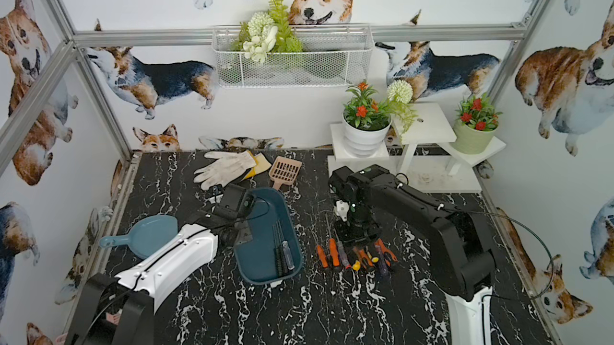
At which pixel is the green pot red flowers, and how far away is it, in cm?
(476, 127), 93.9 cm
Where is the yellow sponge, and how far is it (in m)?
(261, 163), 1.192 m
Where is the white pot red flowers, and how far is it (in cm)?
(366, 121), 88.9 cm
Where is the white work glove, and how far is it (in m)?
(229, 164), 1.176 m
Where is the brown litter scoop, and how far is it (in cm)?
(286, 171), 118.2 cm
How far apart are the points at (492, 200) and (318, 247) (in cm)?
62.0
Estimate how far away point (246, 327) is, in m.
0.868
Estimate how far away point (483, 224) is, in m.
0.570
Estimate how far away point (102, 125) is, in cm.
113.1
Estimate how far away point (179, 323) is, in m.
0.869
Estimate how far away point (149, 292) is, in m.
0.468
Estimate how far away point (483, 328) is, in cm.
60.9
